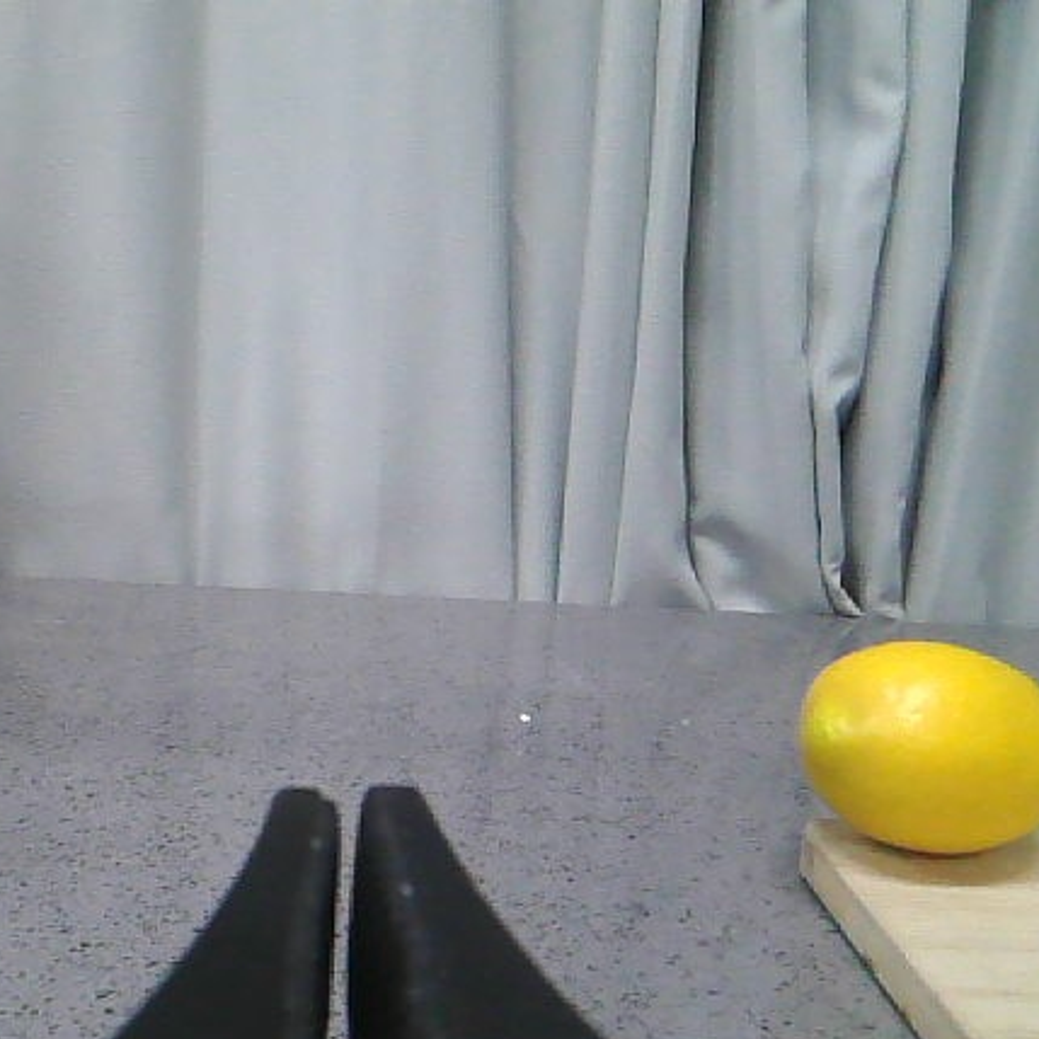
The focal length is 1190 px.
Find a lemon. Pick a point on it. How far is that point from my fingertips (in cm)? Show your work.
Where the fingertips would meet: pixel (346, 871), depth ≈ 11.6 cm
Lemon: pixel (938, 749), depth ≈ 34.6 cm
Ahead = object depth − fingertip depth = 34.6 − 11.6 = 23.0 cm
Right of the fingertips ≈ 16.9 cm
Down from the fingertips ≈ 2.9 cm
Total distance = √(ahead² + right² + down²) = √(23.0² + 16.9² + 2.9²) = 28.7 cm
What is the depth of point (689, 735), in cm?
52.7
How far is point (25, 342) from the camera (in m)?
0.702
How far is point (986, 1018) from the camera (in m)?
0.294
